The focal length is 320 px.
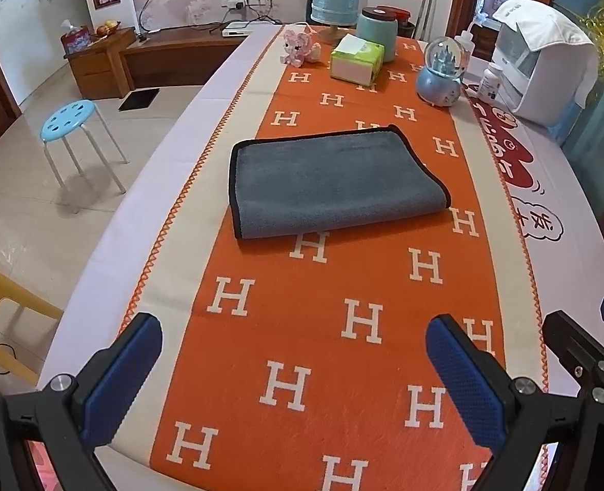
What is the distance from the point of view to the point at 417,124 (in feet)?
1.790

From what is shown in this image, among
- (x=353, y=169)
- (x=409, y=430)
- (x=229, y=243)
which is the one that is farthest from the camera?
(x=353, y=169)

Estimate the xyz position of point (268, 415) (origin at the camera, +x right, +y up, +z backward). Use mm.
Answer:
(-31, -168, -278)

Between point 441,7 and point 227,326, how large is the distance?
2128 millimetres

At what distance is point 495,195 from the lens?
0.451m

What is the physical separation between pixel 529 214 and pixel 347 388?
0.417 meters

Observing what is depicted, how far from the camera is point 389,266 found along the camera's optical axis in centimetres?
37.6

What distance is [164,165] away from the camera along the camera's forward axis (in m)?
0.467

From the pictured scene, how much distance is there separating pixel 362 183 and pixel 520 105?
20.68 inches

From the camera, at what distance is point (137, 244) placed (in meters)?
0.382

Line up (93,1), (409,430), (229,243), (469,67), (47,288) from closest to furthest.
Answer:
1. (409,430)
2. (229,243)
3. (469,67)
4. (47,288)
5. (93,1)

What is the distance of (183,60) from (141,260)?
6.783 feet

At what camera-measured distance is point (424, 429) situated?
10.54 inches

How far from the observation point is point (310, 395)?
0.291 m

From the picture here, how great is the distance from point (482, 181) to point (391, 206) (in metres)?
0.212

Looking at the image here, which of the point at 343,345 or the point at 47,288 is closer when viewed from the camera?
the point at 343,345

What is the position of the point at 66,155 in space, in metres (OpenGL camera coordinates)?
(-1.566, 0.575, -1.608)

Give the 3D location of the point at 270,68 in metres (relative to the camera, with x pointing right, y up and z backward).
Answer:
(-0.072, 0.417, -0.660)

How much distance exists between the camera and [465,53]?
492 mm

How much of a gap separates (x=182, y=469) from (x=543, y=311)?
479 mm

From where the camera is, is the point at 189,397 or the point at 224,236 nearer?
the point at 189,397

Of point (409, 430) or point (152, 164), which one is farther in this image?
point (152, 164)

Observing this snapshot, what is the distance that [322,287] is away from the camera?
1.176ft
